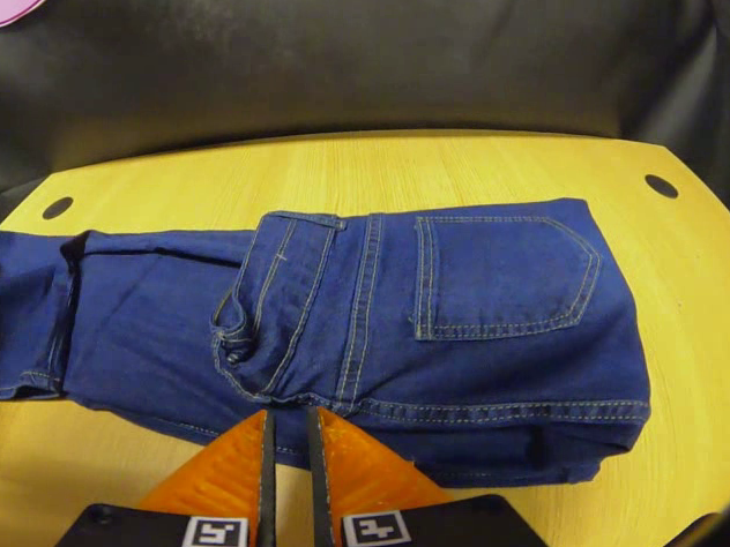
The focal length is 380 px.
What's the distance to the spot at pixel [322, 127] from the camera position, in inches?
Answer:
About 18.3in from the camera.
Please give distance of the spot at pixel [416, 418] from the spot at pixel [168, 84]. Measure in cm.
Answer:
Around 49.5cm.
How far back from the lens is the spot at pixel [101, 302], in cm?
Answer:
The depth is 23.8cm.
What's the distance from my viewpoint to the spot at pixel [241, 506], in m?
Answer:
Approximately 0.074m.
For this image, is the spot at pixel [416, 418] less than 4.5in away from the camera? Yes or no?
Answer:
no
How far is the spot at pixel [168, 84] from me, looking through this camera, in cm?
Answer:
The depth is 37.1cm.
